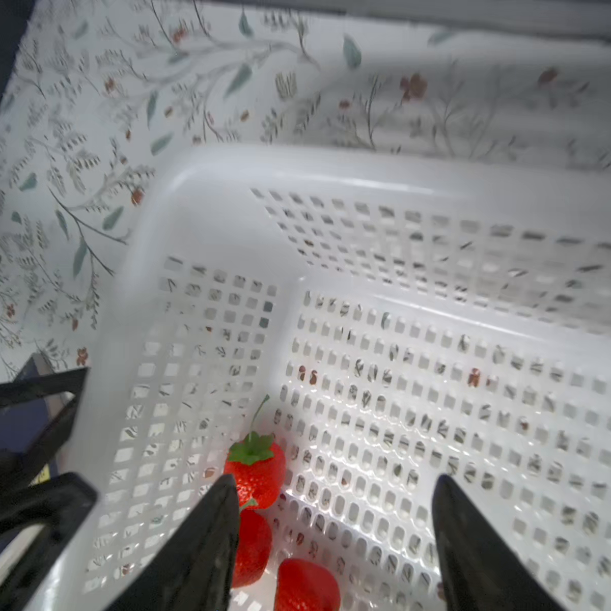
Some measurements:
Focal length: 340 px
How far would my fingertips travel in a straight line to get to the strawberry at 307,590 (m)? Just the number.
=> 0.145
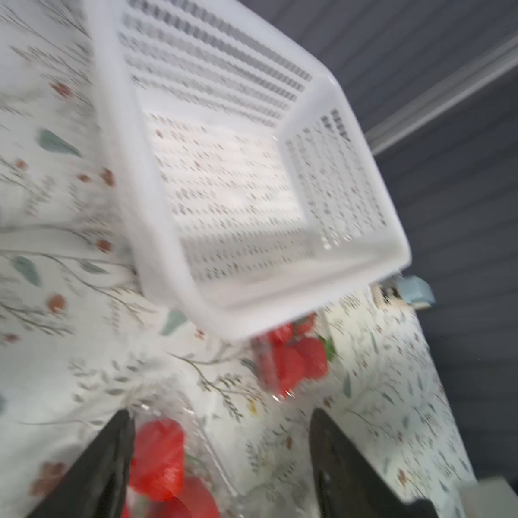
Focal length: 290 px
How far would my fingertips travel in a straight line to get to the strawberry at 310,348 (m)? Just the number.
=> 0.209
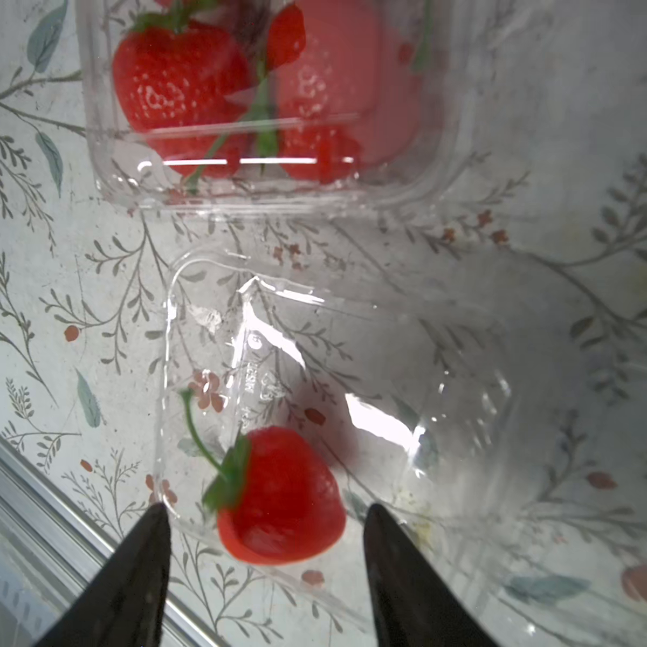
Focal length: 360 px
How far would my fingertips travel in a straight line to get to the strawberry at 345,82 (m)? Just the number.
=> 0.100
